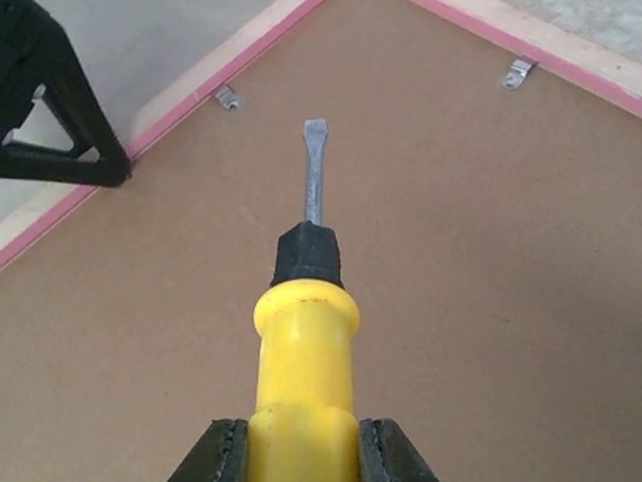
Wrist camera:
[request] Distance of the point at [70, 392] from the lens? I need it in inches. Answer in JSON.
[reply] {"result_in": 9.2}
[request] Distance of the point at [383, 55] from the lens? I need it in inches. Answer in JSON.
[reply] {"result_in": 11.5}
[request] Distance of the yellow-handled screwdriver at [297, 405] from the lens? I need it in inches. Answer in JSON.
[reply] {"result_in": 3.5}
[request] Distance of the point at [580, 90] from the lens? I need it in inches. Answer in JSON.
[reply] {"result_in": 10.1}
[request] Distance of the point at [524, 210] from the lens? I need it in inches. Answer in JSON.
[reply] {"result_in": 9.2}
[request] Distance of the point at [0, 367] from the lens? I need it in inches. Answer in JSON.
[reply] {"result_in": 9.7}
